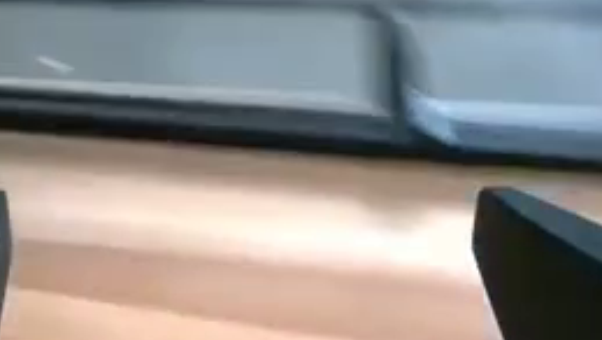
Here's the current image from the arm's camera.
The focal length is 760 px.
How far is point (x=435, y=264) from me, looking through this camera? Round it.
Its depth is about 34 centimetres.
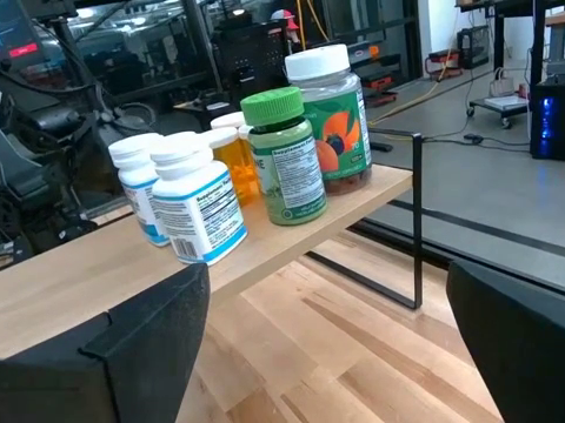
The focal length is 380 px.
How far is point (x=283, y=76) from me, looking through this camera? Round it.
Its depth is about 248 centimetres.
